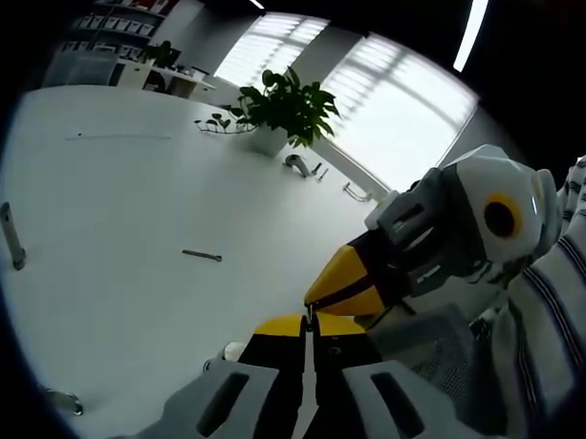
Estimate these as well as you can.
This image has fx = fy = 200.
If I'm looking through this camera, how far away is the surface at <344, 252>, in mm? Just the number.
120

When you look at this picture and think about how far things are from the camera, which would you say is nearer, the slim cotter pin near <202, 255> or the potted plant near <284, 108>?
slim cotter pin

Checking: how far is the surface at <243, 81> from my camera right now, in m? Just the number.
2.794

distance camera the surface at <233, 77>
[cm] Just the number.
286.0

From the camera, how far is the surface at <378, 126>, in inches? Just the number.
79.6

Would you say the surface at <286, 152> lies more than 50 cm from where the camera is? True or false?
true

